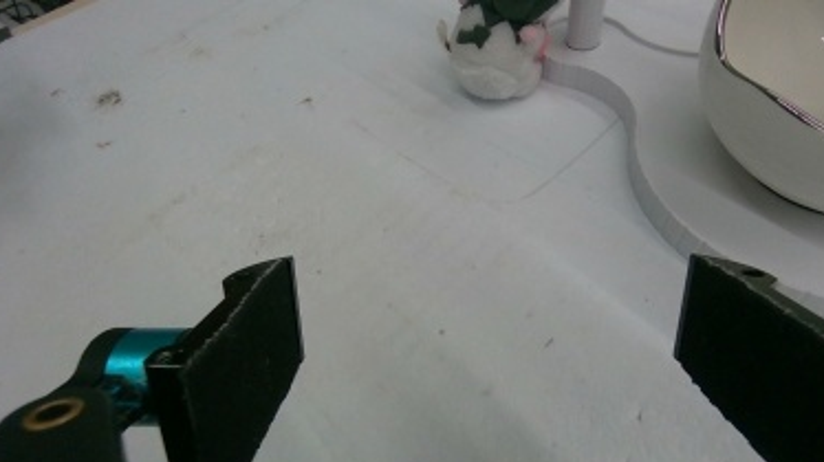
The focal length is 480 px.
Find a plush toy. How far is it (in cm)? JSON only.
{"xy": [499, 40], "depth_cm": 25.4}
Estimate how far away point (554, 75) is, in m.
0.29
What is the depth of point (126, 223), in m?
0.26
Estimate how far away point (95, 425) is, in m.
0.06
